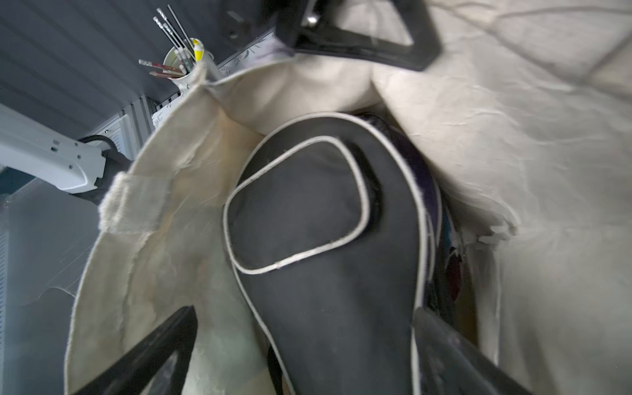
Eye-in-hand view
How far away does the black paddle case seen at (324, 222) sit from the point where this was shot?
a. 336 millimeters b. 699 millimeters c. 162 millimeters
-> c
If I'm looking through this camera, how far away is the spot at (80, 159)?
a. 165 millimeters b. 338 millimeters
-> b
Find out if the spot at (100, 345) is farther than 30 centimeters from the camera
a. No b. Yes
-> a
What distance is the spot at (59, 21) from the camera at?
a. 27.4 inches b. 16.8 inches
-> b
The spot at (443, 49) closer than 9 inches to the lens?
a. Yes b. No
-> a
